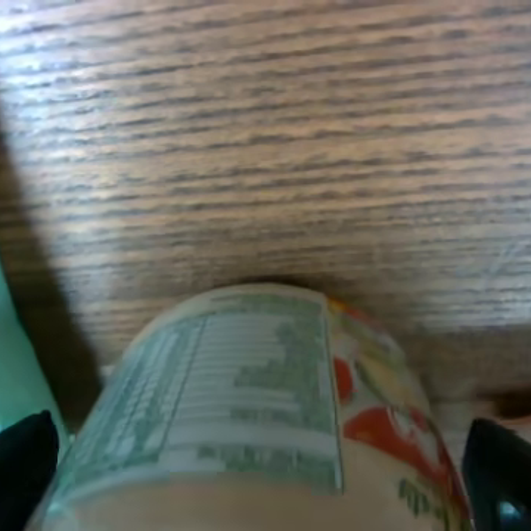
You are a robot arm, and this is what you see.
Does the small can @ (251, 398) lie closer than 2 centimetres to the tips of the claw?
No
